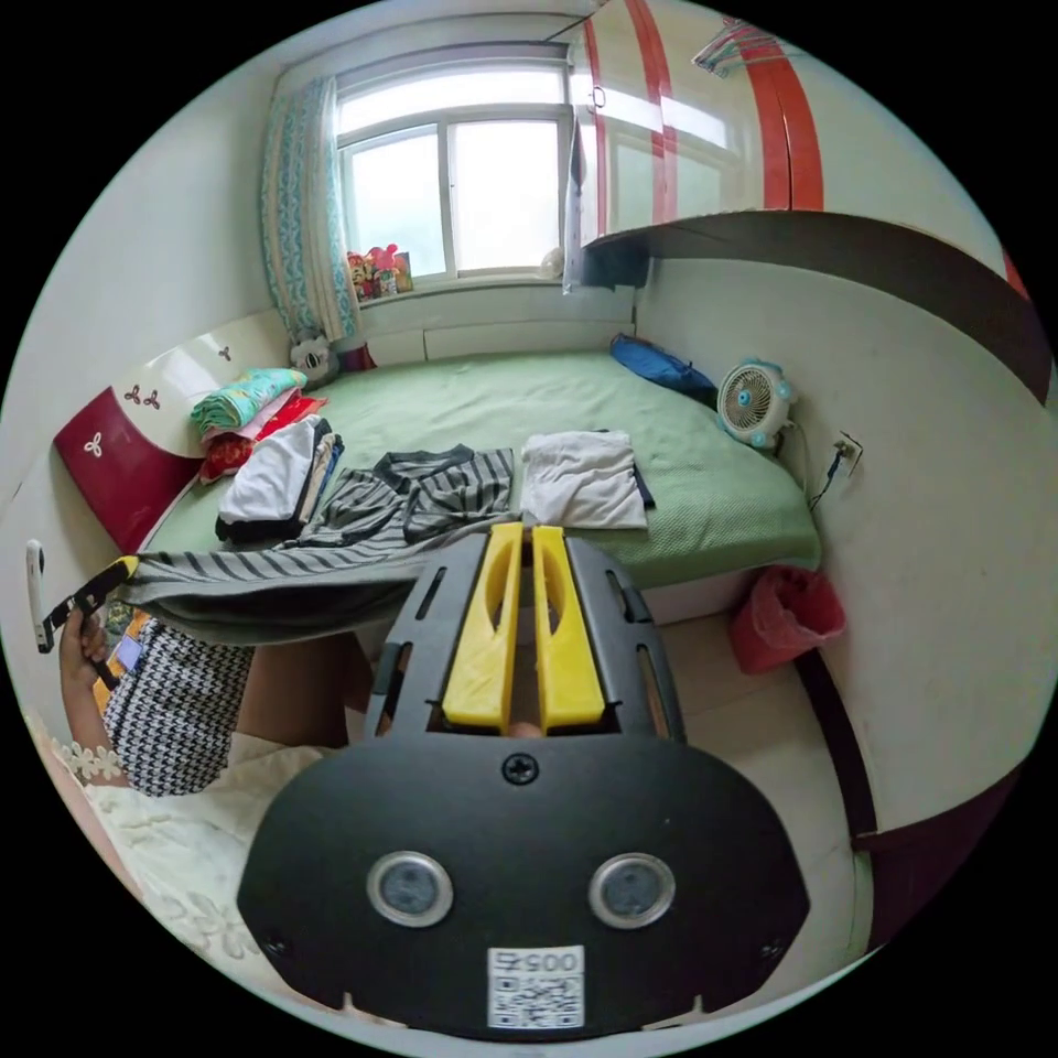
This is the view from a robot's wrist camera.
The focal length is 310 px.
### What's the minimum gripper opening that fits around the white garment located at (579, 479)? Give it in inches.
10.2 in

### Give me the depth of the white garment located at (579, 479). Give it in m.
0.659 m

